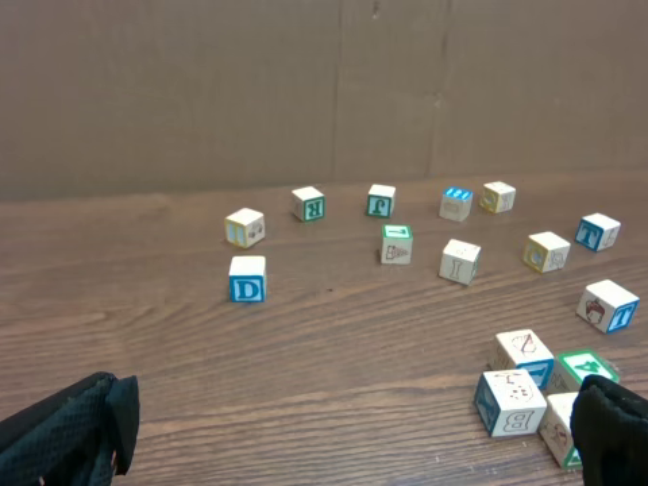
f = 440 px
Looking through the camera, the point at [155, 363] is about 32.8 cm away.
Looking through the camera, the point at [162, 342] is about 34.8 cm away.
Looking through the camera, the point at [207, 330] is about 36.1 cm away.
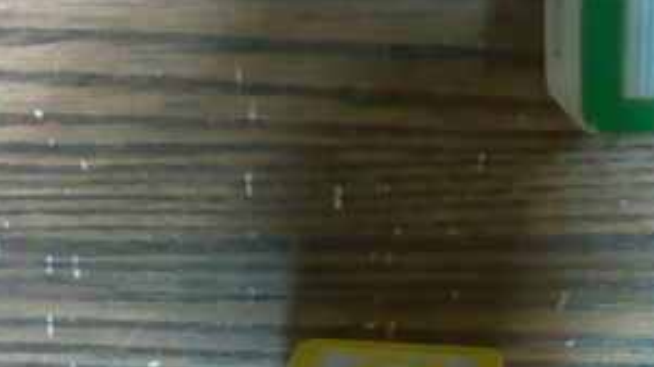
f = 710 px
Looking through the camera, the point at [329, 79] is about 9.7 cm away.
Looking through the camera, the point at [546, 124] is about 9.3 cm away.
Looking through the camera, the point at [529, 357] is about 10.0 cm away.
